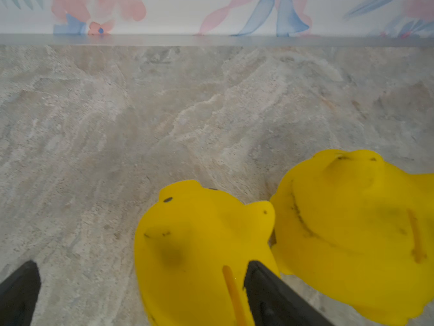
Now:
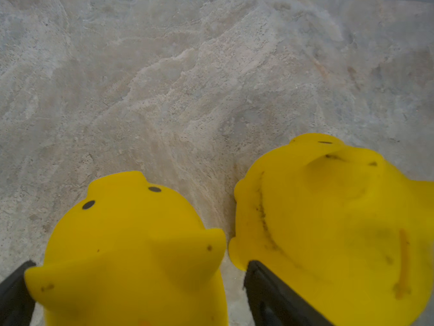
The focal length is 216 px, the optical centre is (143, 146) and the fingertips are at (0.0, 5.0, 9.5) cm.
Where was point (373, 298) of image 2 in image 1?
[397, 263]
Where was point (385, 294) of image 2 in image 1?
[406, 258]
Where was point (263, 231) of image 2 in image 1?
[300, 224]
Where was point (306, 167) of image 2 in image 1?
[325, 169]
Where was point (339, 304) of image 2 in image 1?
[371, 271]
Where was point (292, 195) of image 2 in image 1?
[318, 192]
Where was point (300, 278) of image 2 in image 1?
[336, 254]
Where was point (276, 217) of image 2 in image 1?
[308, 211]
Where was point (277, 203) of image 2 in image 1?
[308, 200]
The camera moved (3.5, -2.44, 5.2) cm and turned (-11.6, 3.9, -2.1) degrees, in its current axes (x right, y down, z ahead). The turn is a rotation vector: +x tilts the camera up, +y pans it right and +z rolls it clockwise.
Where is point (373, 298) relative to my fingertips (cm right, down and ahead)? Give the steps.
Match in image 1: (397, 263)
Lens distortion: small
With the camera's turn undone = (397, 263) rotated by (11.6, -3.9, 2.1) degrees = (343, 213)
Shift in y = 213 − 298 = -85 px
Pixels from centre = 213 − 146 = 67 px
Depth = (focal length × move down − pixels from centre × move ahead) ÷ shift = (216 × (-2.44) − 67 × 5.2) ÷ (-85) = (-527.04 − 348.4) ÷ (-85) = -875.44 ÷ (-85) = 10.3 cm
Right of the camera ≈ 11.0 cm
Down from the camera ≈ 6.8 cm
Offset = (right, down, depth) − fingertips = (11.0, 6.8, 10.3) − (0.0, 5.0, 9.5) = (11.0, 1.8, 0.8) cm
Between the fingers? no
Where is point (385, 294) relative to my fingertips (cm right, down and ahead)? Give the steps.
Match in image 1: (406, 258)
Lens distortion: small
With the camera's turn undone = (406, 258) rotated by (11.6, -3.9, 2.1) degrees = (352, 209)
Shift in y = 209 − 294 = -85 px
Pixels from centre = 209 − 146 = 63 px
Depth = (focal length × move down − pixels from centre × move ahead) ÷ shift = (216 × (-2.44) − 63 × 5.2) ÷ (-85) = (-527.04 − 327.6) ÷ (-85) = -854.64 ÷ (-85) = 10.1 cm
Right of the camera ≈ 11.4 cm
Down from the camera ≈ 6.5 cm
Offset = (right, down, depth) − fingertips = (11.4, 6.5, 10.1) − (0.0, 5.0, 9.5) = (11.4, 1.5, 0.6) cm
Between the fingers? no
